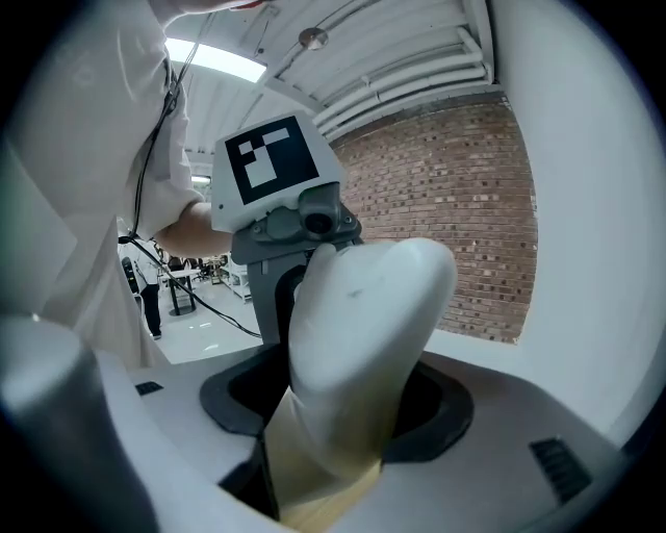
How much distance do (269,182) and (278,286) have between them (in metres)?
0.08

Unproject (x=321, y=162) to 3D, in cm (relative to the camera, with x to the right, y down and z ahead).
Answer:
(-1.1, -8.1, 11.0)

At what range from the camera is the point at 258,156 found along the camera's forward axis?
104mm

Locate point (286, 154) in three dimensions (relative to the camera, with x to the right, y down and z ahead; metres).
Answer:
(-0.038, -0.089, 0.106)

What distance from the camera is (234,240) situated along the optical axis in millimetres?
126

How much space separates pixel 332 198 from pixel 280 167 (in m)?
0.05

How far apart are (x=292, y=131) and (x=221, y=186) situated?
0.246 ft

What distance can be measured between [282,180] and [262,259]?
0.07 meters

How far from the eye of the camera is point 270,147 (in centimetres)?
10.4

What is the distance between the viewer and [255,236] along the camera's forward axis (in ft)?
0.40

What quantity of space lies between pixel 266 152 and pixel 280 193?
0.127ft

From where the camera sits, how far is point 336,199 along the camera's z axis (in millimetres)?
114

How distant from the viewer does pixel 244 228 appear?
0.408 feet

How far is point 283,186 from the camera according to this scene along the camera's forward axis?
4.30 inches

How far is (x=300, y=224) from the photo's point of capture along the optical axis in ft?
0.39

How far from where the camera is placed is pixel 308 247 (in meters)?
0.12

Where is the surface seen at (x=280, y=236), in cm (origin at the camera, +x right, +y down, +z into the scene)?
(-4.2, -2.3, 11.7)
